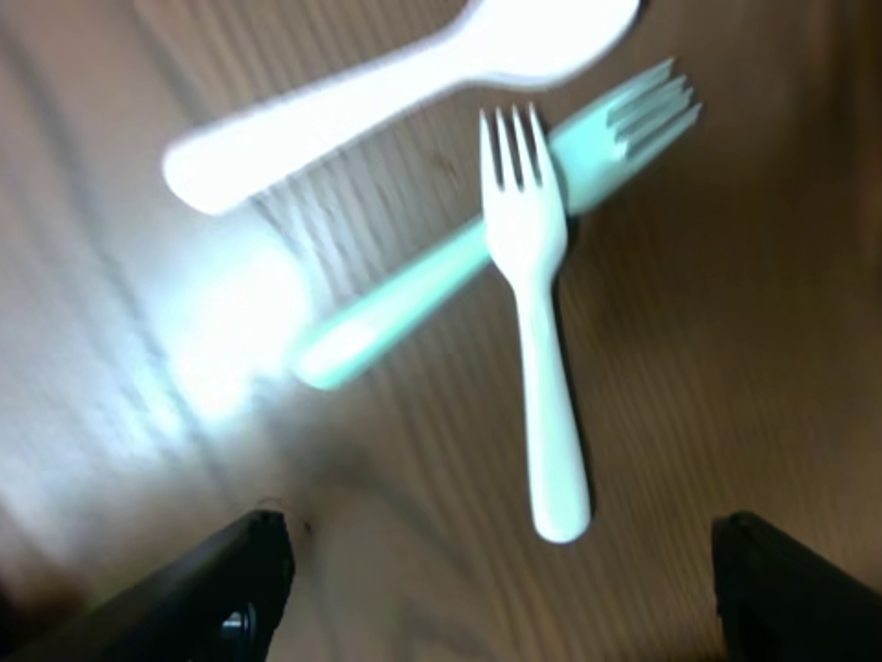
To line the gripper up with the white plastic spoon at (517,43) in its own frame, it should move 0.8 centimetres to the right and 7.1 centimetres up.
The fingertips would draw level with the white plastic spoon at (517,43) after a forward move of 13.5 centimetres.
